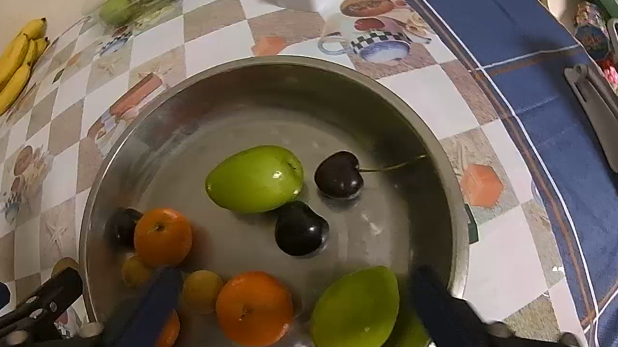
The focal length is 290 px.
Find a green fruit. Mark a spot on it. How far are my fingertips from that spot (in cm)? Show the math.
Where the fingertips would meet: pixel (294, 267), depth ≈ 12.9 cm
Green fruit: pixel (257, 178), depth ≈ 15.2 cm
Ahead = object depth - fingertip depth = 15.2 - 12.9 = 2.3 cm
Right of the fingertips ≈ -1.9 cm
Down from the fingertips ≈ -4.1 cm
Distance = √(ahead² + right² + down²) = √(2.3² + (-1.9)² + (-4.1)²) = 5.1 cm
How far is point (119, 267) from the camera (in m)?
0.17
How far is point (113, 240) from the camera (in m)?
0.18
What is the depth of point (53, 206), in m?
0.22
